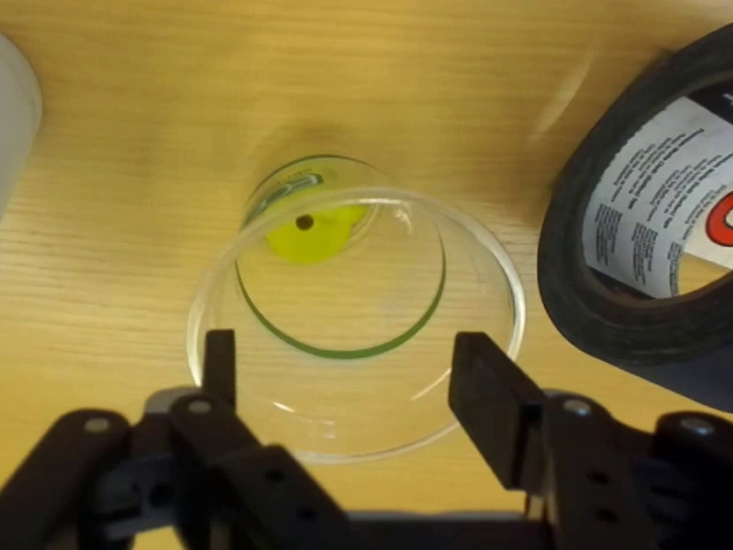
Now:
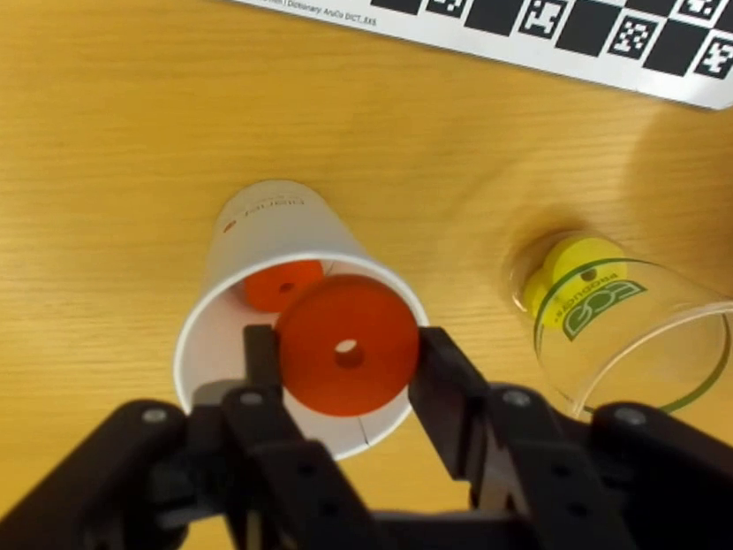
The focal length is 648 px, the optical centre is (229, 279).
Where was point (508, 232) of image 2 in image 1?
[251, 125]
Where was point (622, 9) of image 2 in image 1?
out of view
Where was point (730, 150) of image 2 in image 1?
[515, 52]
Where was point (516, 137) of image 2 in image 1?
out of view
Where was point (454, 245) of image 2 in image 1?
[187, 134]
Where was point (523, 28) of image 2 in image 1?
out of view
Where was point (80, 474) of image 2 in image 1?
on the gripper
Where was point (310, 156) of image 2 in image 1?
out of view
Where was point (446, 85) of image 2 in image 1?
out of view
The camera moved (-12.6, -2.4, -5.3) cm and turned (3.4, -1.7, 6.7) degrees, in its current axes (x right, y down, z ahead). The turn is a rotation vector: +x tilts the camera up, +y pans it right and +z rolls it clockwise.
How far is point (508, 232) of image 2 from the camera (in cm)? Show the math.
Same point in image 1: (251, 125)
Lens distortion: small
Without the rotation = (251, 125) rotated by (-3.4, 1.7, -6.7) degrees = (254, 162)
Disparity in x = 254 - 508 = -254 px
Pixels from centre = 254 - 229 = 25 px
Depth = (focal length · move right - pixels from centre · move ahead) / disparity = (648 · (-12.6) - 25 · (-5.3)) / (-254) = (-8164.8 - (-132.5)) / (-254) = -8032.3 / (-254) = 31.6 cm
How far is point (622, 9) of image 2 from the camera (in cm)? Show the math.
Same point in image 1: out of view, so can't triangulate
Depth ≈ 26.1 cm
